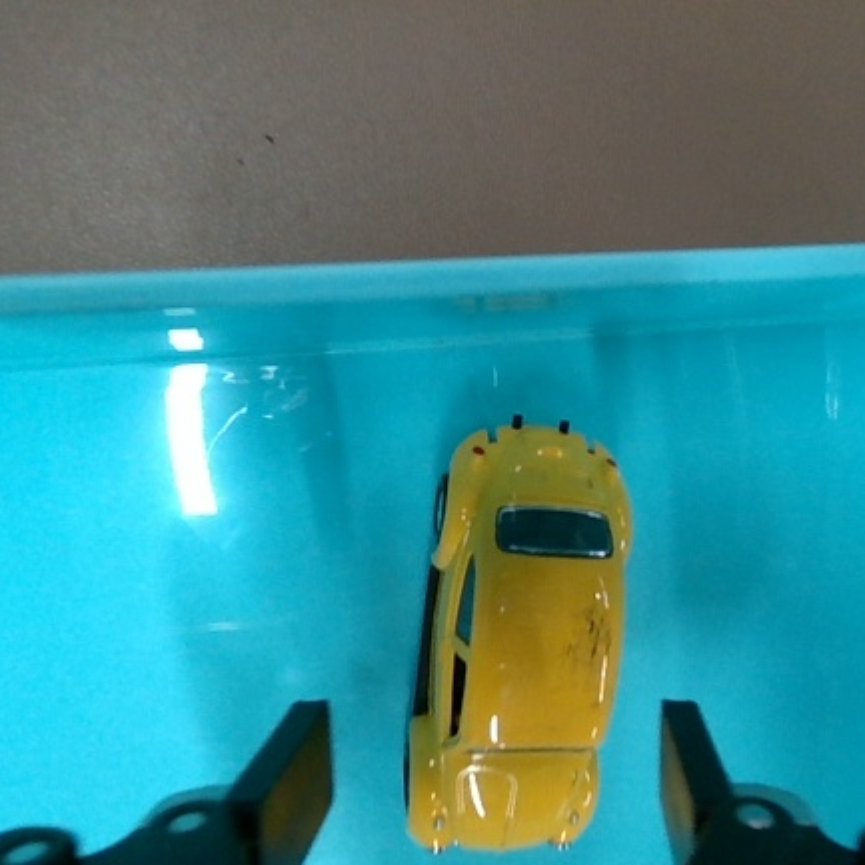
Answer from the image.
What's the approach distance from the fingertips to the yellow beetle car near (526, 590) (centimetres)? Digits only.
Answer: 0.6
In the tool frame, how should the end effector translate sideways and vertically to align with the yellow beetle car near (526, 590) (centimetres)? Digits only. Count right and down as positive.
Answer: 0.7, -2.9
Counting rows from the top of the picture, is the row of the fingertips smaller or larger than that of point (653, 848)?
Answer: smaller
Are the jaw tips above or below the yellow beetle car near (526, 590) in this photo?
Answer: below
